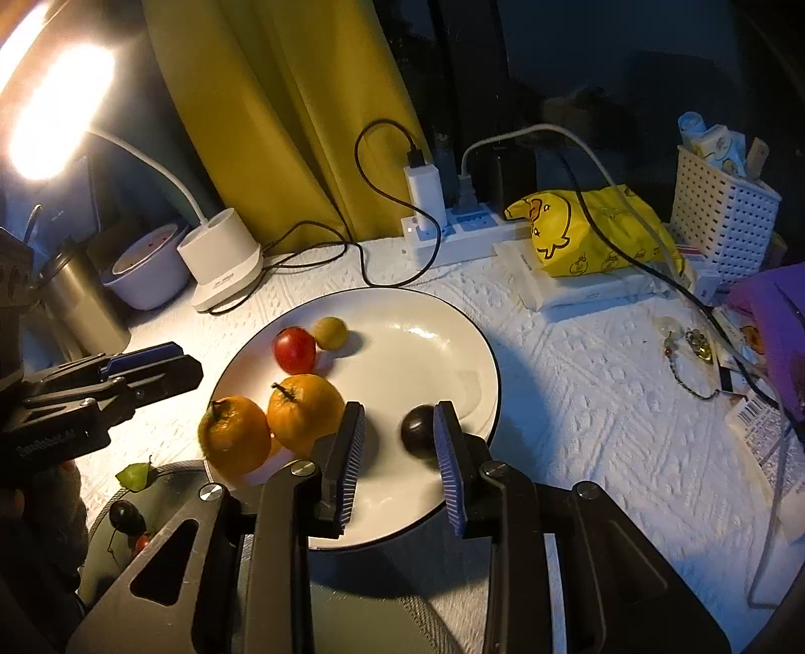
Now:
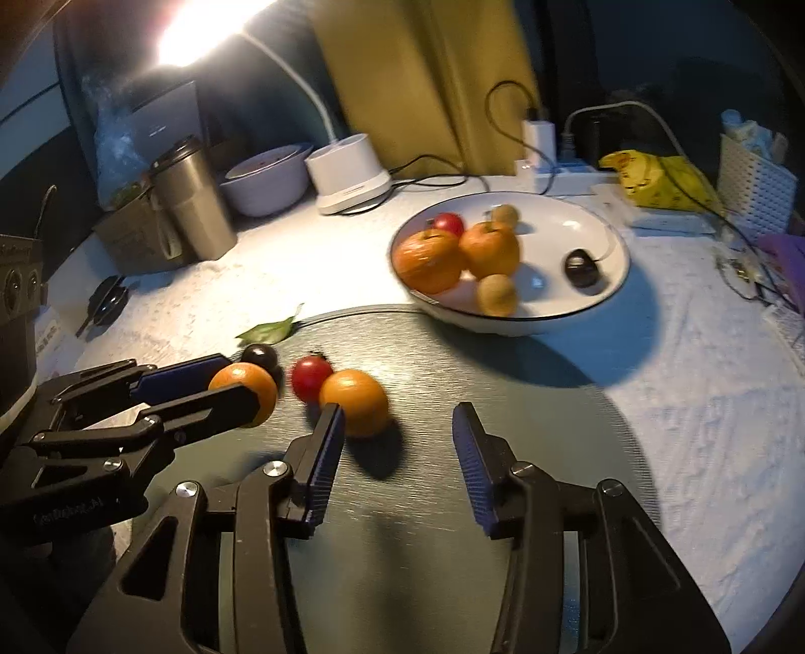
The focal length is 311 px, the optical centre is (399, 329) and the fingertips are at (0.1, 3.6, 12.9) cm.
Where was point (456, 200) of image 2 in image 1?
[306, 306]
